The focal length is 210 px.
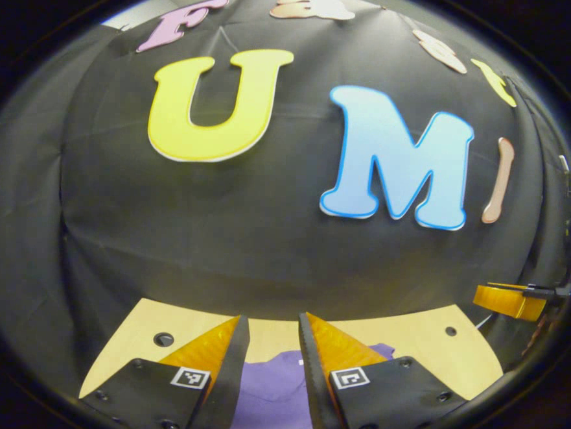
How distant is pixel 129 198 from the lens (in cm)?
42.3

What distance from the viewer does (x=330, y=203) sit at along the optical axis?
40.1 cm

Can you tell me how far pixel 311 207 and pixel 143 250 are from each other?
1.547 ft

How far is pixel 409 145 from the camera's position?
0.357 m

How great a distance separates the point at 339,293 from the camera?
19.67 inches

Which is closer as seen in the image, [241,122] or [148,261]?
[241,122]

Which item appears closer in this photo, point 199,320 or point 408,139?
point 408,139

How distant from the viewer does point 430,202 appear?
40.0 centimetres

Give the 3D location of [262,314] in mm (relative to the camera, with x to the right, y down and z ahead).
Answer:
(-64, 330, 538)

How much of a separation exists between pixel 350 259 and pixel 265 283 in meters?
0.221

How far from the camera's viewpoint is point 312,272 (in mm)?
477

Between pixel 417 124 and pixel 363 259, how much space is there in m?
0.376

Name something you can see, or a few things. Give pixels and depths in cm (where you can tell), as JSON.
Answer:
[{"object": "purple garment", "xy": [275, 390]}, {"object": "counter", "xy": [424, 338], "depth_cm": 40.5}, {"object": "booth wall", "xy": [223, 248], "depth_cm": 46.4}]

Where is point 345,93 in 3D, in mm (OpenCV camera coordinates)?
(115, -262, 322)

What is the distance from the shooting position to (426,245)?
44.5 cm

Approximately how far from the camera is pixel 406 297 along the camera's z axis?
513mm

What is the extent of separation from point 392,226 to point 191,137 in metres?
0.477
